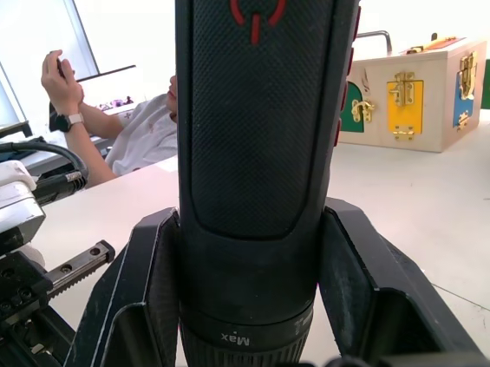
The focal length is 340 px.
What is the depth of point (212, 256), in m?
0.078
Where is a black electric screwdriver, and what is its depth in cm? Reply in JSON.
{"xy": [263, 63], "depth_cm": 6.1}
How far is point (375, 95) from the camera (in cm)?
49.0
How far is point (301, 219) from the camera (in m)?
0.074
